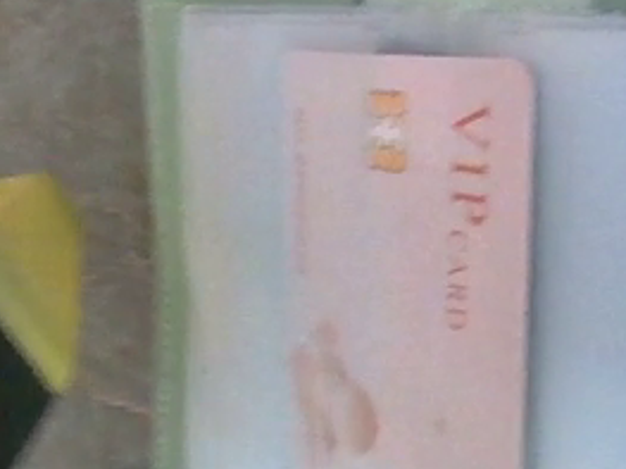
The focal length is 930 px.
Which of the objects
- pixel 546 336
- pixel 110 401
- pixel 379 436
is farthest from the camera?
pixel 110 401

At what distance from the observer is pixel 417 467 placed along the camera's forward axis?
14.5 cm

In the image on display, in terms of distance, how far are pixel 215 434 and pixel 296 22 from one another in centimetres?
8.5

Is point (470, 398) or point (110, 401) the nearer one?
point (470, 398)

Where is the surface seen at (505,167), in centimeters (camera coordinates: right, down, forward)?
(2.7, -0.9, 12.6)

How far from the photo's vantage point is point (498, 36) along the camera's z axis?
0.13 m

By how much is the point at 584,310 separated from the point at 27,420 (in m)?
0.10

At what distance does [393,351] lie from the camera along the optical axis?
14.6cm

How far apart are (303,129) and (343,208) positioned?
0.02 metres

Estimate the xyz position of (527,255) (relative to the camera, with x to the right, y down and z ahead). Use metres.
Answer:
(0.029, 0.003, 0.125)

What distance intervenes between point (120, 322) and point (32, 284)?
0.191 feet

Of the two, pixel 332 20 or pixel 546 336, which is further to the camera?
pixel 332 20

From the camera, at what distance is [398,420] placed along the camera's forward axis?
0.15 meters

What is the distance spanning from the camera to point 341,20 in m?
0.15

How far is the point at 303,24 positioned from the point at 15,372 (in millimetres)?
77

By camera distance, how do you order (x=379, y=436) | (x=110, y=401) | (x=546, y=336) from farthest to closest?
(x=110, y=401)
(x=379, y=436)
(x=546, y=336)

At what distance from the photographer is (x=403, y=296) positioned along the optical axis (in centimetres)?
14.4

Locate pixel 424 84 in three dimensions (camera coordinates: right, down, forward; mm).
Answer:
(17, -22, 135)

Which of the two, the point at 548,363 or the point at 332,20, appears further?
the point at 332,20

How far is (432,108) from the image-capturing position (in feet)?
0.44

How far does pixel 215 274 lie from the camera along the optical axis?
190 millimetres

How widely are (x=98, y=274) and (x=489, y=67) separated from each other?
0.442ft

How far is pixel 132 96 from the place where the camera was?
0.691 ft
